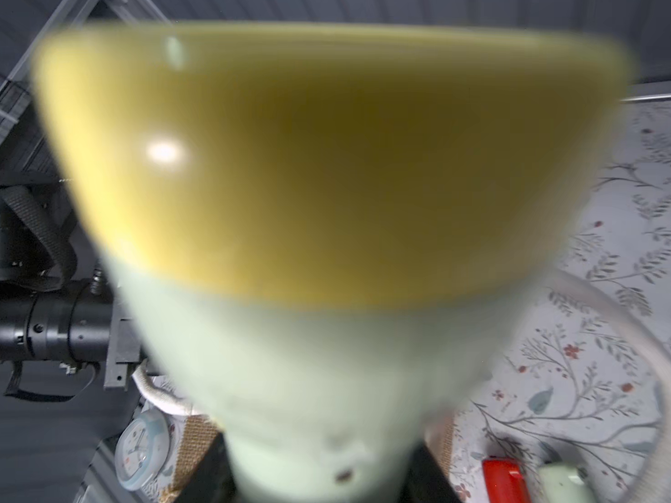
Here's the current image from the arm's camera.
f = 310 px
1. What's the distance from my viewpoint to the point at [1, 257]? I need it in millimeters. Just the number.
184
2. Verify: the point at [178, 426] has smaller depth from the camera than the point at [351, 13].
No
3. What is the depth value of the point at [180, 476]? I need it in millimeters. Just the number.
64
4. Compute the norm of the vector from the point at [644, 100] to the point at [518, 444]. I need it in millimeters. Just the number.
415
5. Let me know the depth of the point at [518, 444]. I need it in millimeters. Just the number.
335
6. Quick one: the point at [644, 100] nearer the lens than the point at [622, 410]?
No
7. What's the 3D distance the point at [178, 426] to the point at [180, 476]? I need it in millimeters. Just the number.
585
